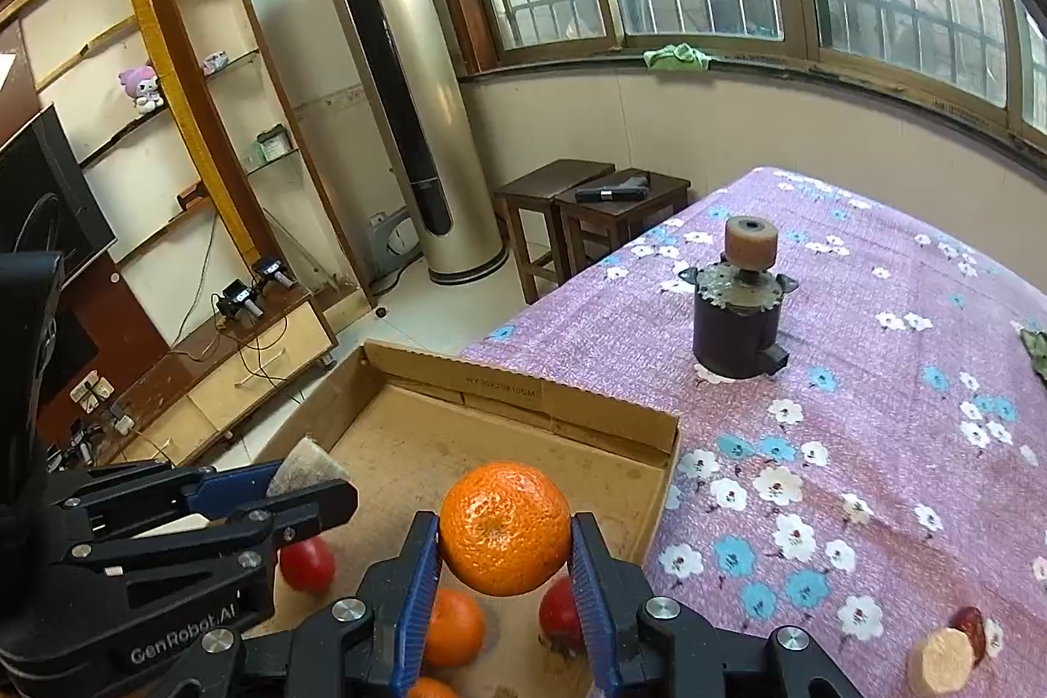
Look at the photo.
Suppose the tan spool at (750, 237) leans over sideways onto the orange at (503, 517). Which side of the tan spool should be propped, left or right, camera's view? left
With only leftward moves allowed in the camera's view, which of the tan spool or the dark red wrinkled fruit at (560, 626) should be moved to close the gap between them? the tan spool
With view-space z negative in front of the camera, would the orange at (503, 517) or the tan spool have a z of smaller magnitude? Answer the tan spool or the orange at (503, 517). the orange
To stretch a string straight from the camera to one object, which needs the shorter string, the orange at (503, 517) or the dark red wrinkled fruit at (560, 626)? the orange
